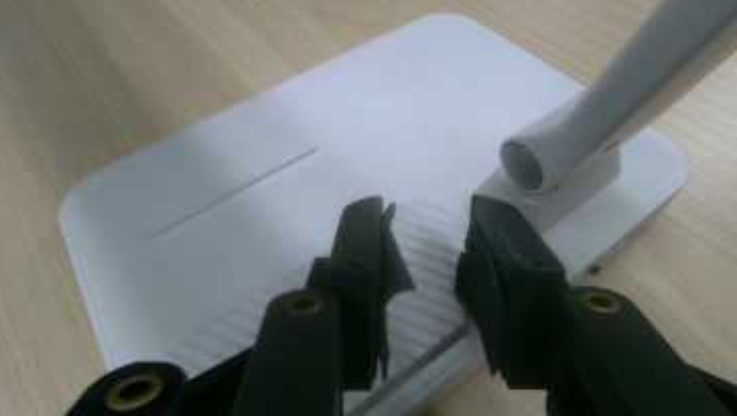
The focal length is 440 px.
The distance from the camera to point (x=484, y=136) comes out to 146 mm.
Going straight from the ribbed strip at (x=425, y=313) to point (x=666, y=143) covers 95 mm.
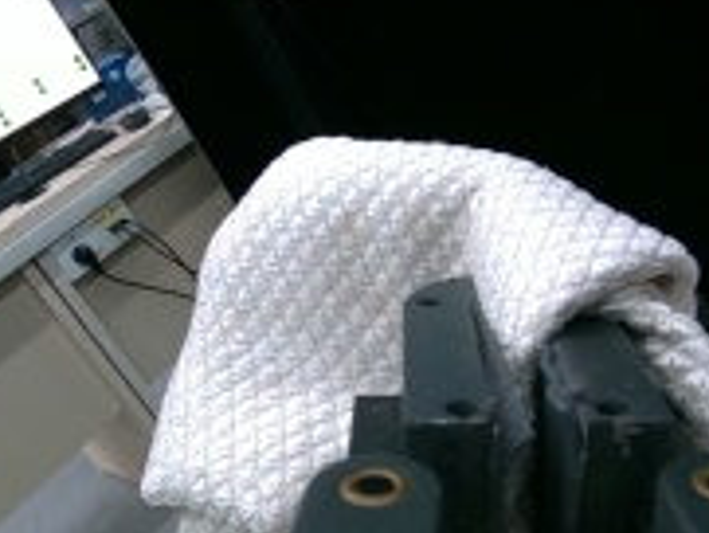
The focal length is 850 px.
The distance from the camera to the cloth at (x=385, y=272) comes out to 123 mm.
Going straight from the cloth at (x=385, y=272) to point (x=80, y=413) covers 1688 mm.
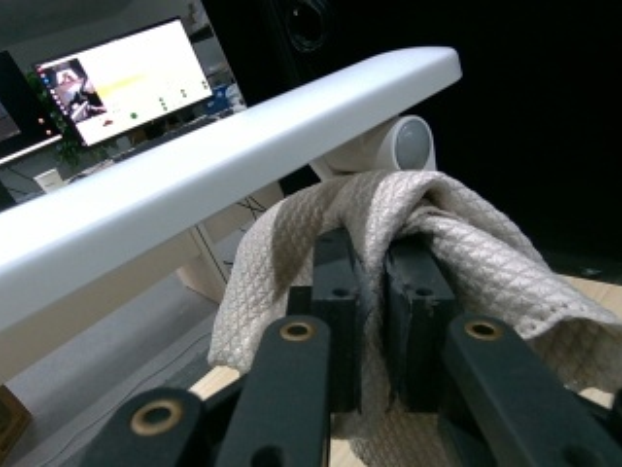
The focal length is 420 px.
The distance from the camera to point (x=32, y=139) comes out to 1708 mm.
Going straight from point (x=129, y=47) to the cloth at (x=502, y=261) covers 2039 mm.
